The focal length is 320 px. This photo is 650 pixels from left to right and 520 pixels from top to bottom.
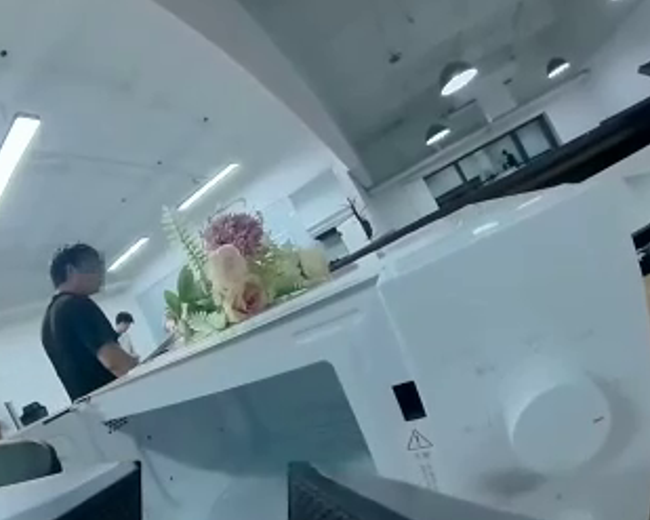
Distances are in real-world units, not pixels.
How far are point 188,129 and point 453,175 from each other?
4445mm

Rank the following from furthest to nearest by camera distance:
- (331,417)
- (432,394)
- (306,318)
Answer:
(331,417), (306,318), (432,394)

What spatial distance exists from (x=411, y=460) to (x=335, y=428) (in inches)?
11.57

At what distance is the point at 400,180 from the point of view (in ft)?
19.21

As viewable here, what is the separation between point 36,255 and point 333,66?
454.9cm

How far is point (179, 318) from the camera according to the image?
29.2 cm

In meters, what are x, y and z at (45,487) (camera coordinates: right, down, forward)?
(-0.062, 0.053, 0.043)

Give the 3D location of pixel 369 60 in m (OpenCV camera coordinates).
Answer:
(0.564, -2.120, 3.348)

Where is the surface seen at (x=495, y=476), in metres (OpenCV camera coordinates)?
(0.079, 0.087, 0.120)

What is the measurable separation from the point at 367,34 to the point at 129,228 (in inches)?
165.31

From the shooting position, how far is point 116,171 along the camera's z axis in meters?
3.35

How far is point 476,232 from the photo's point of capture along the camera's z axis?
0.12m

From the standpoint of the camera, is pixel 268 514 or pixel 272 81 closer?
pixel 268 514

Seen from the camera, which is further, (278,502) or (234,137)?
(234,137)

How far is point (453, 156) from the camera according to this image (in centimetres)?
584.3

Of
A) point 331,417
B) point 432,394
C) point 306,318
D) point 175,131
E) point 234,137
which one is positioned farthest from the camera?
point 234,137

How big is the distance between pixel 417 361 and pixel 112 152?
401.2 cm

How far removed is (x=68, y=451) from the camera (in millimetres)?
210

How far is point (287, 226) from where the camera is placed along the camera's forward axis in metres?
5.10

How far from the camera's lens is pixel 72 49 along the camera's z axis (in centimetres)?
185.2

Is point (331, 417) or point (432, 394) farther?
point (331, 417)

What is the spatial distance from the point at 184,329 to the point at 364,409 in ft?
0.65

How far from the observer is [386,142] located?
5.38 m
